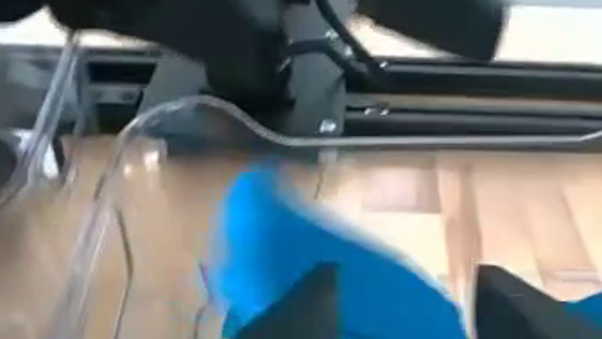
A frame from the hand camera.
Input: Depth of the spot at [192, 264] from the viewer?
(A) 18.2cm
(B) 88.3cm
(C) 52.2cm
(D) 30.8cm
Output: D
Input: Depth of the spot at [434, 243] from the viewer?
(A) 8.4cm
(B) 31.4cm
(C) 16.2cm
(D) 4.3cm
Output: B
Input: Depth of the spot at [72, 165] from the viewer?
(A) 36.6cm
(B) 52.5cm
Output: A
